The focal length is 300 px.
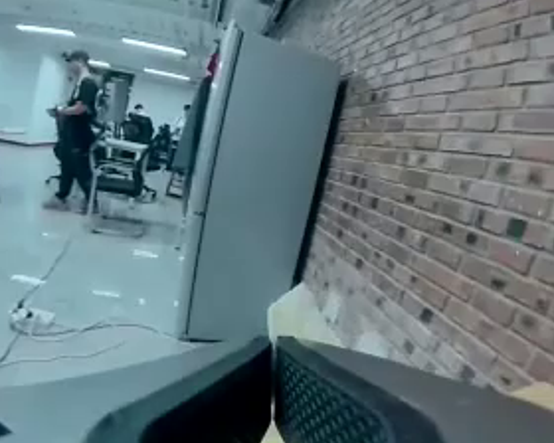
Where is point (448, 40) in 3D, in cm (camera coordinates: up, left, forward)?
(54.7, -53.1, 74.5)

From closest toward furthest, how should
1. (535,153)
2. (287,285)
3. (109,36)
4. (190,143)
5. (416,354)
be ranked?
(535,153)
(416,354)
(287,285)
(190,143)
(109,36)

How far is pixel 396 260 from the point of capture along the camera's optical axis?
0.91 meters

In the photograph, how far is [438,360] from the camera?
2.282 feet

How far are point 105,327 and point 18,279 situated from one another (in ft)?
2.28

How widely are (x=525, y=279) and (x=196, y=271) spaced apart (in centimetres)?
122.1

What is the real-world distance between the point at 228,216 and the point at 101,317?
89.4 cm

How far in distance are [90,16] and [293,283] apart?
4571mm

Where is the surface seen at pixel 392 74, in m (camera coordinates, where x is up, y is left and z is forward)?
(0.556, -0.445, 1.013)

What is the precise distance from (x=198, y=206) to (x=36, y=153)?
4.41 m

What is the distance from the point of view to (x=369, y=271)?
104.5cm

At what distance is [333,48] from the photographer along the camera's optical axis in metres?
1.55

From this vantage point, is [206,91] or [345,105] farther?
[206,91]

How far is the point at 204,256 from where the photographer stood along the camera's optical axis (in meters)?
1.34

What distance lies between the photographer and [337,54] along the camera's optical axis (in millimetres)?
1482

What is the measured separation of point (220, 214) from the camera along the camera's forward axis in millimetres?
1310

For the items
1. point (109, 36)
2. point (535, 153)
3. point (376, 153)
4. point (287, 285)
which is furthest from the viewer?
point (109, 36)

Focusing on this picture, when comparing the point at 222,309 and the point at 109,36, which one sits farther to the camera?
the point at 109,36

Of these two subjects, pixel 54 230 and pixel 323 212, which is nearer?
pixel 323 212

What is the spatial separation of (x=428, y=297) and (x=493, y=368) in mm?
258

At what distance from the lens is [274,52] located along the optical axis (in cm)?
117.3

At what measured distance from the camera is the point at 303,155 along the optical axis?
4.439ft

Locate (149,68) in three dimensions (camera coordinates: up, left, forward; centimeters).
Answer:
(216.5, 183.7, 373.6)
